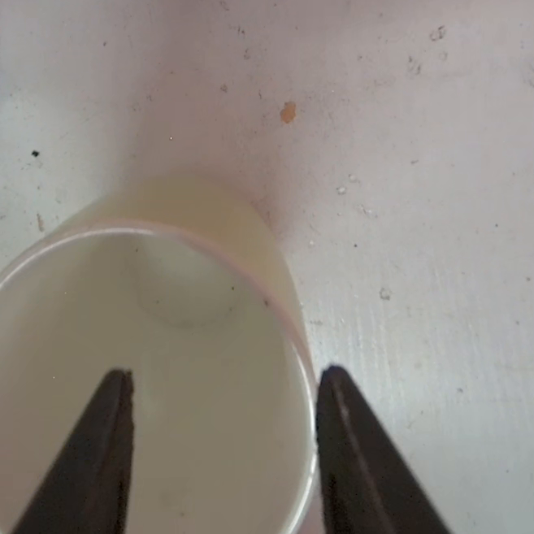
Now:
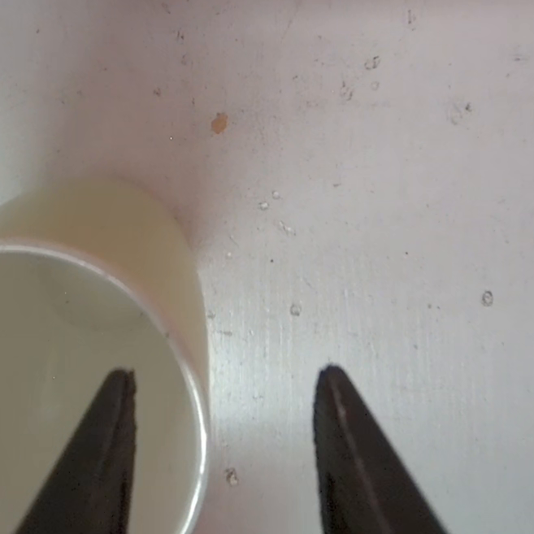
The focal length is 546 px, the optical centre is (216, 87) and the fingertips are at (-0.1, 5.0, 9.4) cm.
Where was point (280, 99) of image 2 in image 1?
[346, 82]
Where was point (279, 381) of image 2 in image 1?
[376, 369]
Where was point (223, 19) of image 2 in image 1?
[282, 9]
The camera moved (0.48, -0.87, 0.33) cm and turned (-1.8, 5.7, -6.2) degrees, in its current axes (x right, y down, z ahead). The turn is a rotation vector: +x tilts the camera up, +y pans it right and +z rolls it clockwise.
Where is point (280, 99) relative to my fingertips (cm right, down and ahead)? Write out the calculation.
In image 1: (346, 82)
Lens distortion: small
Without the rotation = (346, 82) rotated by (1.8, -5.7, 6.2) degrees = (291, 76)
Parallax in y = 76 - 99 = -23 px
Pixels from centre = 76 - 87 = -11 px
Depth = (focal length * move down - pixels from centre * move ahead) / parallax = (546 * (-0.87) - (-11) * 0.33) / (-23) = (-475.02 - (-3.63)) / (-23) = -471.39 / (-23) = 20.5 cm
Right of the camera = (x - centre x) * depth / focal length = (280 - 216) * 20.5 / 546 = 2.4 cm
Down from the camera = (y - centre y) * depth / focal length = (99 - 87) * 20.5 / 546 = 0.5 cm
From the fingertips = (right, down, depth) - fingertips = (2.4, 0.5, 20.5) - (-0.1, 5.0, 9.4) = (2.5, -4.5, 11.1) cm
Between the fingers? no
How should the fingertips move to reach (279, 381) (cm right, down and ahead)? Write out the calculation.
In image 1: (376, 369)
Lens distortion: small, but non-square pixels can throw off triangulation
Depth by eye: about 22.0 cm
Right of the camera: about 2.6 cm
Down from the camera: about 11.1 cm
From the fingertips = (right, down, depth) - fingertips = (2.6, 11.1, 22.0) - (-0.1, 5.0, 9.4) = (2.7, 6.1, 12.6) cm
Between the fingers? no
